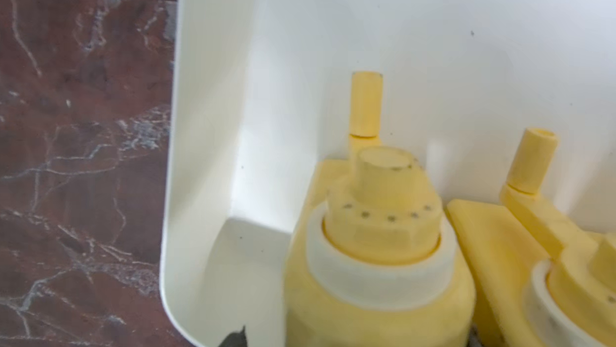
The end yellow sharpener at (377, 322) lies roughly 3.7 centimetres from the fingertips.
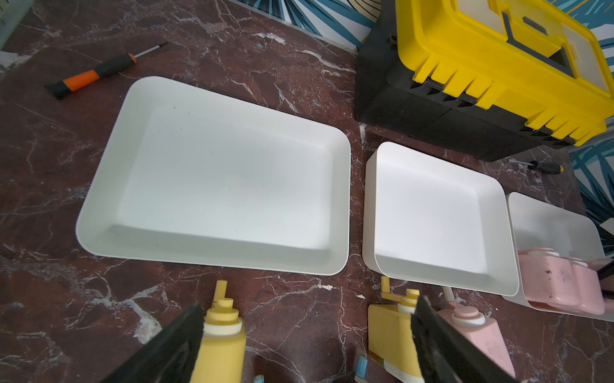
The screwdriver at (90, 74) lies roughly 34.7 centimetres from the fingertips.
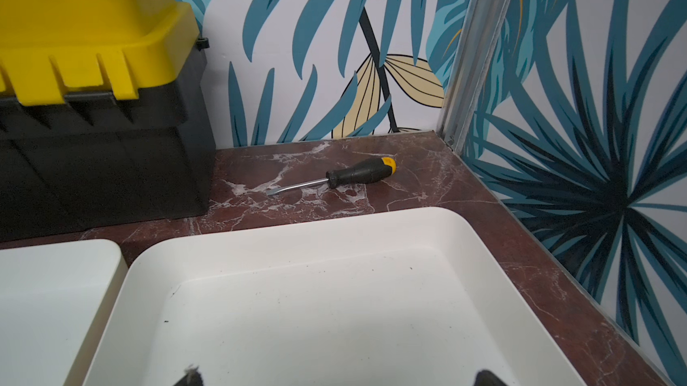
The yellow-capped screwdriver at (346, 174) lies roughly 26.5 centimetres from the fingertips.
